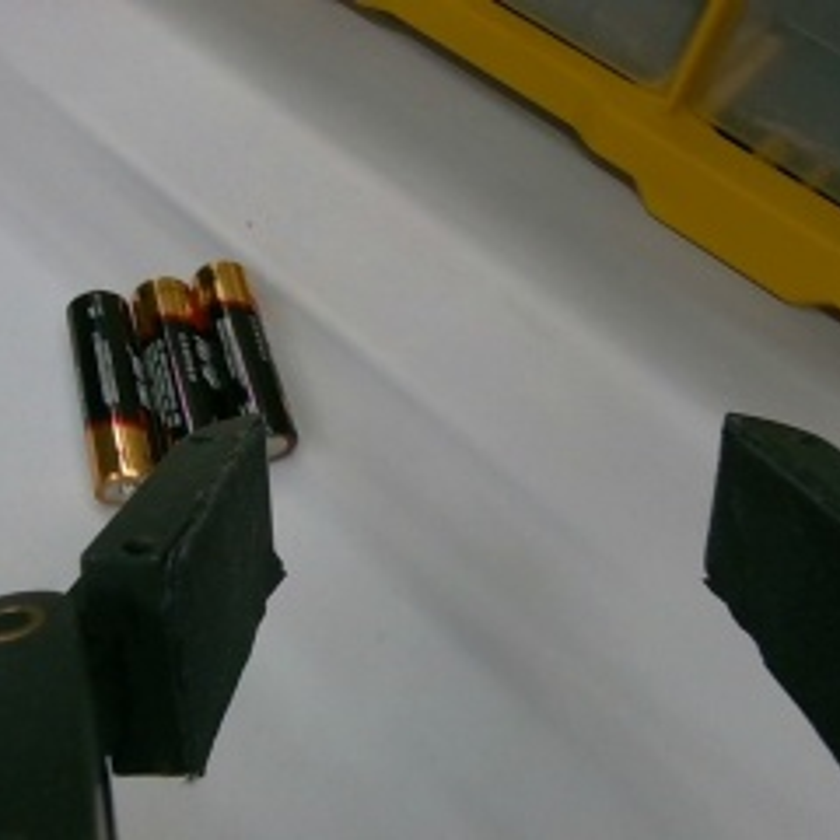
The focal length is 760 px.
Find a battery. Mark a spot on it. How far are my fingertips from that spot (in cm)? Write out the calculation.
Where the fingertips would meet: at (485, 463), depth: about 11.2 cm
Battery: at (110, 372), depth: about 16.2 cm
Forward = object depth - fingertip depth = 16.2 - 11.2 = 5.0 cm
Right of the fingertips: about -7.6 cm
Down from the fingertips: about -1.6 cm
Distance = sqrt(forward^2 + right^2 + down^2) = sqrt(5.0^2 + (-7.6)^2 + (-1.6)^2) = 9.2 cm
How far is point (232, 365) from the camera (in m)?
0.169
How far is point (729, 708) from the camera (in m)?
0.152
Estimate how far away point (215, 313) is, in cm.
17.5
